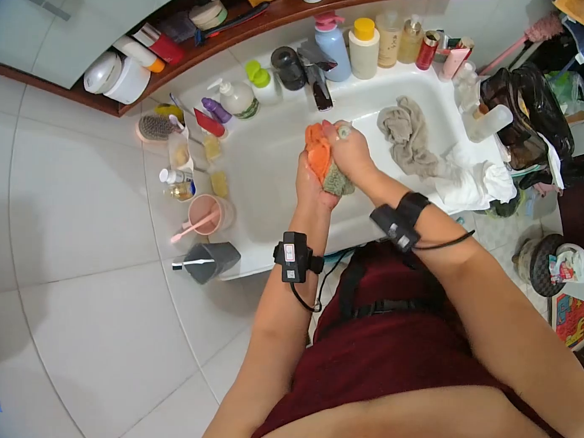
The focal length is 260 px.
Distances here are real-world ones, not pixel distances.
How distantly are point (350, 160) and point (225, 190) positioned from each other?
362 mm

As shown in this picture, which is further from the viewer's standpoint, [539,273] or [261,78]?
[539,273]

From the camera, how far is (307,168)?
1.394 feet

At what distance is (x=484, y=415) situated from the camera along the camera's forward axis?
10.9 centimetres

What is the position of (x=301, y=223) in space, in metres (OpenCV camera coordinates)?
(0.015, 0.007, 0.407)

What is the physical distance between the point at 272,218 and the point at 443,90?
0.573 metres

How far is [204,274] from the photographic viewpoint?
0.574 meters

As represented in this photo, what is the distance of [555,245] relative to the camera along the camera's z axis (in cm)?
73.3

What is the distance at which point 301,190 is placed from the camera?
42.5cm

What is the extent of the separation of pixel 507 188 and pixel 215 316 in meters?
0.820

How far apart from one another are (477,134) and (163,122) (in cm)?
73.5

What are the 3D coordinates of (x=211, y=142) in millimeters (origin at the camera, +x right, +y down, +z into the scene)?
(-218, -200, 649)

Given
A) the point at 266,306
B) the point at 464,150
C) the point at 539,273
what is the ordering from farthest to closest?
1. the point at 539,273
2. the point at 464,150
3. the point at 266,306

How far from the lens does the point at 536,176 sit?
29.71 inches

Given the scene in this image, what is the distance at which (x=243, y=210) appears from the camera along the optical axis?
2.240 ft

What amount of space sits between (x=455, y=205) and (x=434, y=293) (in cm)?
28.5

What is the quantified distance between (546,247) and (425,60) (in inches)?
40.79

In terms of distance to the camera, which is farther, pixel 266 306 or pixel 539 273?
pixel 539 273

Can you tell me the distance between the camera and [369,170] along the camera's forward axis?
0.386 m

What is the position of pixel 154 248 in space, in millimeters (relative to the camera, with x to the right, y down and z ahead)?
(-290, 60, 487)

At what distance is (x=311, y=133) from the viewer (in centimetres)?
43.8

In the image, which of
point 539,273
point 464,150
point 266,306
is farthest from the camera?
point 539,273
